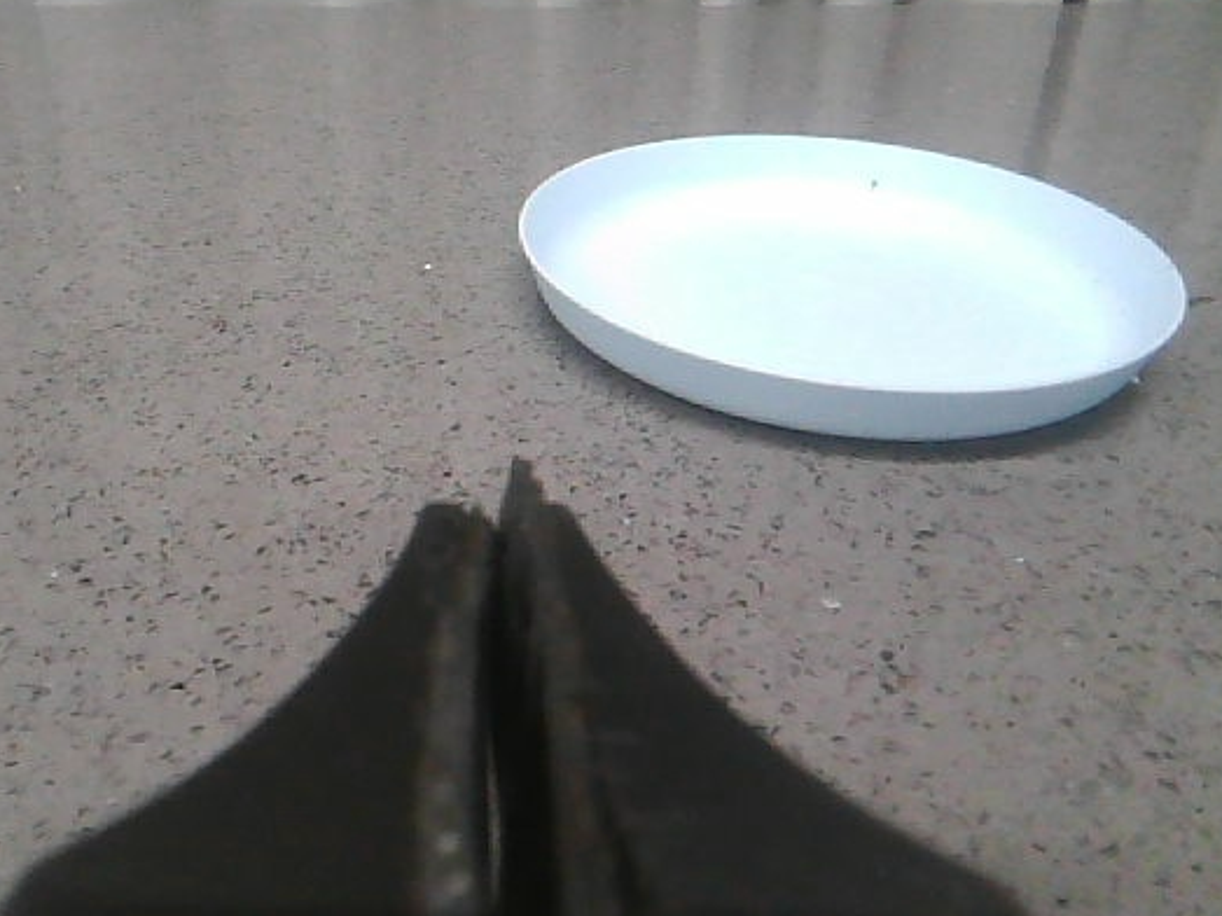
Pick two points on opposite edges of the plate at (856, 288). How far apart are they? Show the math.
True span ≈ 17.1 cm
Edges: (521, 241), (1171, 333)
Span in the image = √((1171 - 521)² + (333 - 241)²) = 656 px
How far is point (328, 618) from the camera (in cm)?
21.7
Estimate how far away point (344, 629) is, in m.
0.22
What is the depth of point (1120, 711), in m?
0.20
